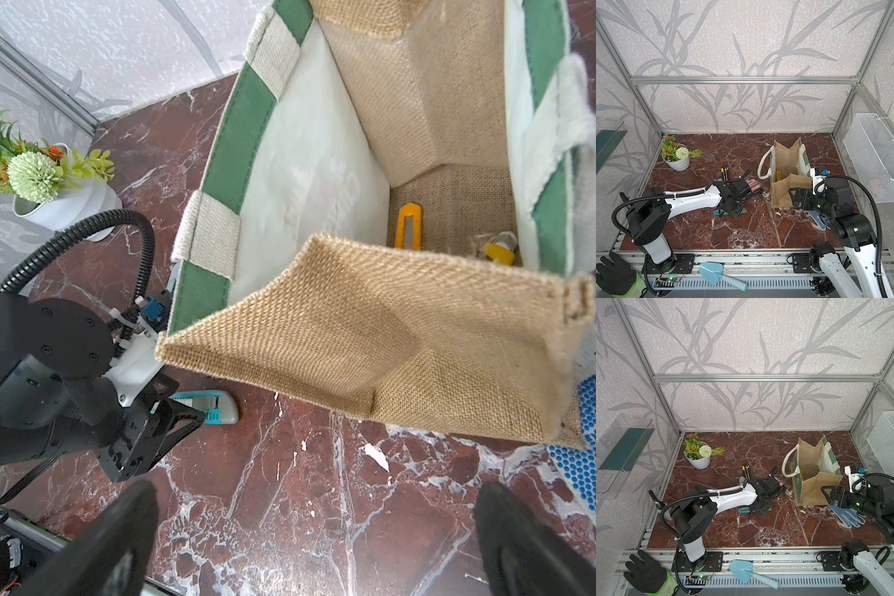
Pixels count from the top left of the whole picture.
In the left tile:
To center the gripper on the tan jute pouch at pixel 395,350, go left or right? right
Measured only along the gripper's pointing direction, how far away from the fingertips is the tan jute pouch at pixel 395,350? 142 millimetres
